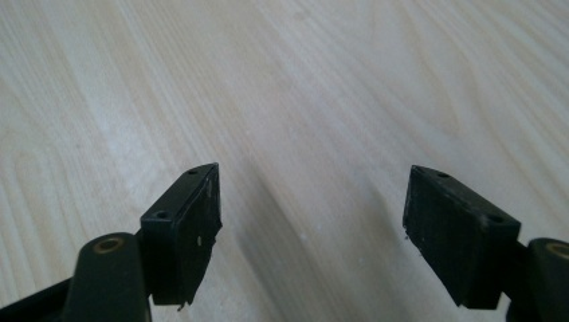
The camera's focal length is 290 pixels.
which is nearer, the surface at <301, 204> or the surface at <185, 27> the surface at <301, 204>
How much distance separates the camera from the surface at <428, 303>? 0.110 m
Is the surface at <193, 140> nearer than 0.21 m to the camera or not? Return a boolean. true
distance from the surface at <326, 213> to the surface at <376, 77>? 0.066 m
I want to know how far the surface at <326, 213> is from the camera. 0.119 m
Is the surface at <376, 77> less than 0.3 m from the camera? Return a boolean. true
